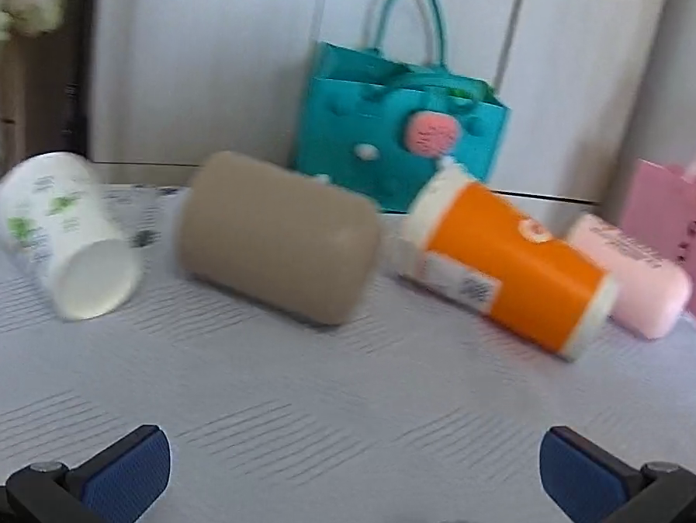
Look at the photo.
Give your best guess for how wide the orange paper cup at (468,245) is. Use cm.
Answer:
6.8 cm
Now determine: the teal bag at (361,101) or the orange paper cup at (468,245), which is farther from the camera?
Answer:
The teal bag
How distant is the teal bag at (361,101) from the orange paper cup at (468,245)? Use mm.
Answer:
475 mm
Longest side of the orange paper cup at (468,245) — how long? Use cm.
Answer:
13.9 cm
